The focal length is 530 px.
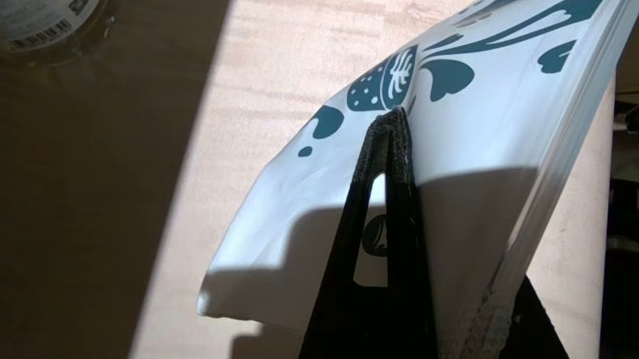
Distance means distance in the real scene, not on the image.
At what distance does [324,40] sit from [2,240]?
0.572ft

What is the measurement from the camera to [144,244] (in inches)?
9.63

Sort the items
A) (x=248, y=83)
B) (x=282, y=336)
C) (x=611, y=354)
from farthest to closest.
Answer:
(x=611, y=354) > (x=248, y=83) > (x=282, y=336)

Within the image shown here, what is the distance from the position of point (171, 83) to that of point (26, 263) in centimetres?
10.3

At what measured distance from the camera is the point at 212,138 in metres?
0.25

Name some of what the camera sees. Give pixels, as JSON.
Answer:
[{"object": "bag", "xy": [490, 115]}]

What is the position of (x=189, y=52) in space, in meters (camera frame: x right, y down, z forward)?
(-0.064, -0.064, 0.263)

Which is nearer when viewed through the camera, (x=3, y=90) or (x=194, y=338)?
(x=194, y=338)

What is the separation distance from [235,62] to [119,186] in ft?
0.26

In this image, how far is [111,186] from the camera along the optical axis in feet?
0.82

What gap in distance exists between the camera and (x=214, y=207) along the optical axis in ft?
0.81

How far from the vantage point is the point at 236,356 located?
0.23 m

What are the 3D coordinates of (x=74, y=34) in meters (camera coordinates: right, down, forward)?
(-0.111, -0.066, 0.243)

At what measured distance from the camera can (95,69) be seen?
0.26 metres

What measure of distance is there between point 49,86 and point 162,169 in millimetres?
72

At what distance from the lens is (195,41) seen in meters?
0.26

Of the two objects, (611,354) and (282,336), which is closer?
(282,336)

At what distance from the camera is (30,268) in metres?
0.25
